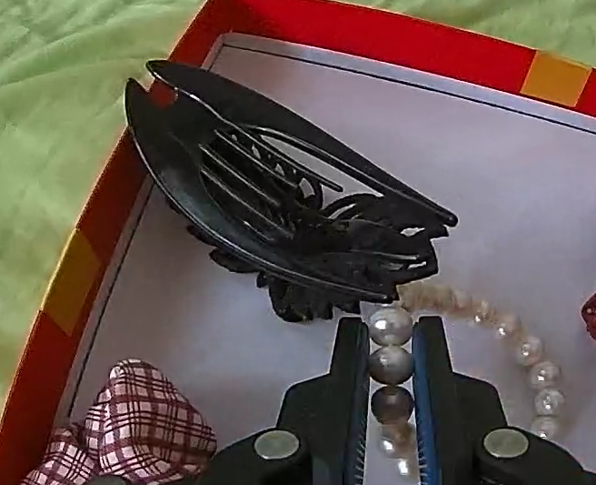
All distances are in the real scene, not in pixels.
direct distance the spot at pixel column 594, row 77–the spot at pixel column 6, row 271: 0.229 m
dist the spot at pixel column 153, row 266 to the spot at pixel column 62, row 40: 0.118 m
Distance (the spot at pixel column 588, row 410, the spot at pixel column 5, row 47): 0.270 m
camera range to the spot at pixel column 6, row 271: 0.168 m
